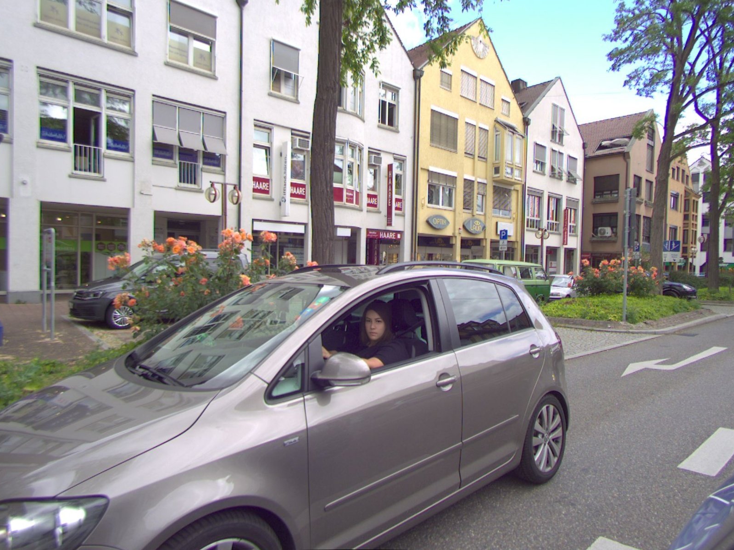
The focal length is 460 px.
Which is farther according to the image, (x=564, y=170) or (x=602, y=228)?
(x=602, y=228)

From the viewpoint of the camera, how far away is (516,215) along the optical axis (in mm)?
31826

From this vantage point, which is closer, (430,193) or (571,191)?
(430,193)

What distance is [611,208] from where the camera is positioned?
40.8m

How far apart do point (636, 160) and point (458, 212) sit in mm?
22592

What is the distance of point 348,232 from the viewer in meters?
26.1

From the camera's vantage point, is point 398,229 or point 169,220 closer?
point 169,220

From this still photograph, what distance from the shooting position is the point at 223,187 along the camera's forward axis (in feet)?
57.0

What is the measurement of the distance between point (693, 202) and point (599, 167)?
17479mm

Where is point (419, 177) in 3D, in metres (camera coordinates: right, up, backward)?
(2.81, 5.13, -24.79)

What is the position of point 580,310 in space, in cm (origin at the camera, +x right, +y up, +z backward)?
(640, -103, -1382)

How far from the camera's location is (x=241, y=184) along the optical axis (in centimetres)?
1777

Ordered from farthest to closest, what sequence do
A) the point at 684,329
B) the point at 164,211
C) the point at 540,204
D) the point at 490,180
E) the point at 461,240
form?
the point at 540,204 > the point at 490,180 > the point at 461,240 > the point at 164,211 > the point at 684,329

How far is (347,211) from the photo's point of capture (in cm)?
2093

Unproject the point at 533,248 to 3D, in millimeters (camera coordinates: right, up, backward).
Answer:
(12905, 1987, -35645)

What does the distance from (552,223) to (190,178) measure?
2831 cm

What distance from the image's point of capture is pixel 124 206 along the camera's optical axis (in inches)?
599

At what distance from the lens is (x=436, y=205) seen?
85.9 feet

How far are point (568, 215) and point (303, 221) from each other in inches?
990

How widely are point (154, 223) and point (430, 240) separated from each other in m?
16.7

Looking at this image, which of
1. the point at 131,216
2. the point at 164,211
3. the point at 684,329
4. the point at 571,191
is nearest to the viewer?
the point at 684,329

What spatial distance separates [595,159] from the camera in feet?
137

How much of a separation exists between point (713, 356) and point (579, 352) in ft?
7.65
